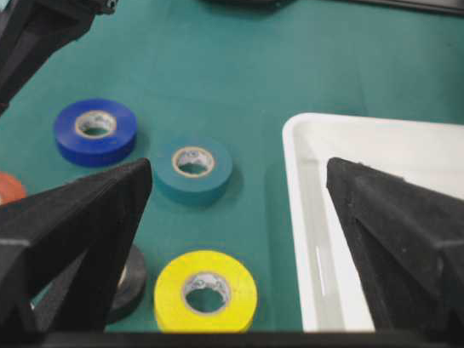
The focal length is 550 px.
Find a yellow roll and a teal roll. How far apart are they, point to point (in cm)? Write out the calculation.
Yellow roll: pixel (204, 269), depth: about 41.3 cm
Teal roll: pixel (193, 165), depth: about 50.8 cm
Gap in the image plane: about 7.7 cm
Depth gap = 50.8 - 41.3 = 9.5 cm
Distance = sqrt(gap in the image plane^2 + depth gap^2) = sqrt(7.7^2 + 9.5^2) = 12.2 cm
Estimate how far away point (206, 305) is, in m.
0.411
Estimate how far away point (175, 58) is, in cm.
62.7
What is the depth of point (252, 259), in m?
0.446
